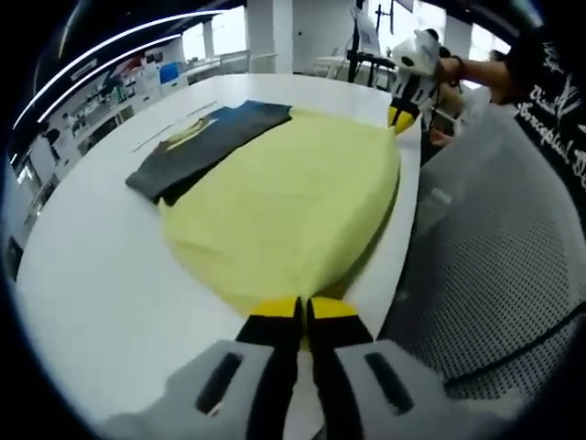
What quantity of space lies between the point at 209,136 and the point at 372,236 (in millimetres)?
322

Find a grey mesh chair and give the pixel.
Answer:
(485, 265)

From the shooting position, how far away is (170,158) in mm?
267

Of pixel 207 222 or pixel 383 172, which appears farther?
pixel 383 172

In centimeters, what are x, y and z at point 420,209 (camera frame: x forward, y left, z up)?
(21.4, -15.3, 0.8)

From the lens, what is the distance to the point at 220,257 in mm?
154

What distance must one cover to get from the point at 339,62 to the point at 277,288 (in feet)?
7.791

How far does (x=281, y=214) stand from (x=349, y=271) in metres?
0.081

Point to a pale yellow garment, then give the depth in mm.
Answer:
[283,202], 194 mm

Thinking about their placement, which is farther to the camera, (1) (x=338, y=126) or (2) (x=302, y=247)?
(1) (x=338, y=126)

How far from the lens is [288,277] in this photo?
0.138 meters

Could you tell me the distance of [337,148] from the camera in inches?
10.30

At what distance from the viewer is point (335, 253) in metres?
0.145

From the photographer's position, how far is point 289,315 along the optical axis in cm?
8.9

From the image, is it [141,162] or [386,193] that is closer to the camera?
[386,193]

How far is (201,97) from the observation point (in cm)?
55.6

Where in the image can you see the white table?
(92,275)

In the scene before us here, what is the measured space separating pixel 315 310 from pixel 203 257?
0.370ft

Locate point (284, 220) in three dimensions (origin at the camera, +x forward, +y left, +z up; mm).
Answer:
(178, 16, -5)

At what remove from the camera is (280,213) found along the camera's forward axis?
0.184 meters
